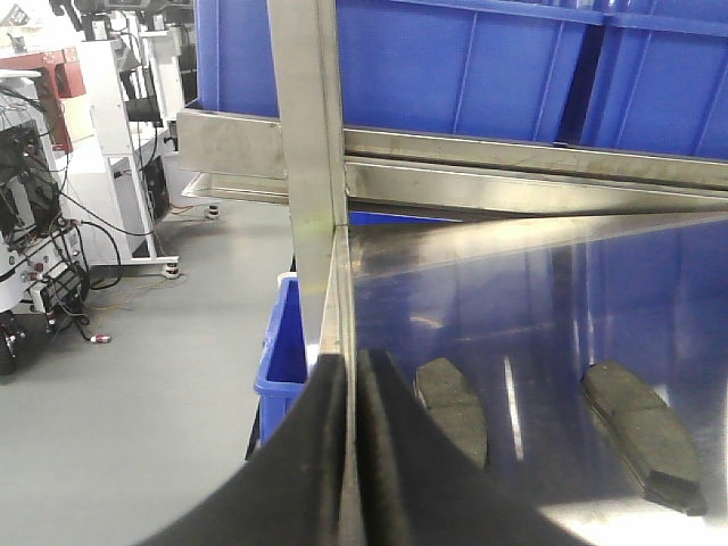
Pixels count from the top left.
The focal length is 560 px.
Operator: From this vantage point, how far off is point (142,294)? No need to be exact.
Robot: 236 cm.
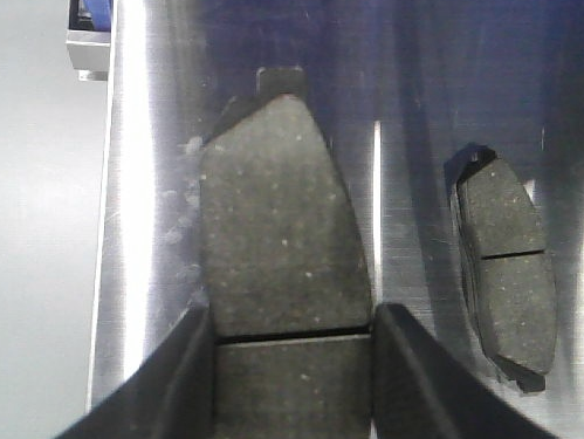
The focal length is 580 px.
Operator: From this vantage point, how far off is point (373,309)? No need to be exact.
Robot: 12 cm.
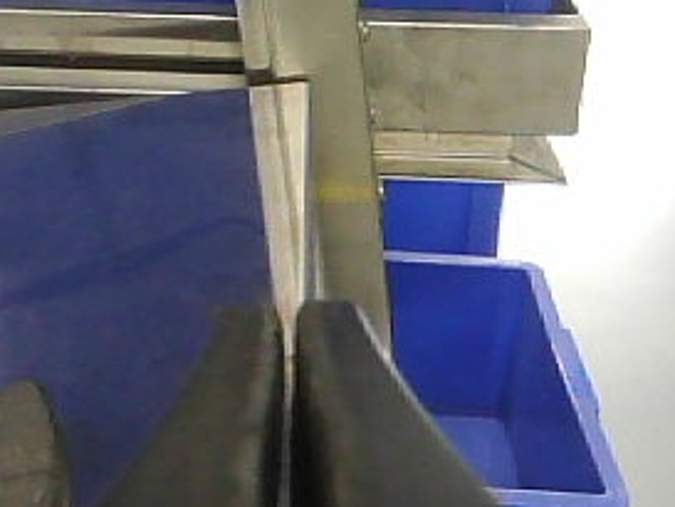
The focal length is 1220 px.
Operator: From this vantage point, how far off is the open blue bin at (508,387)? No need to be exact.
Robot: 141 cm.
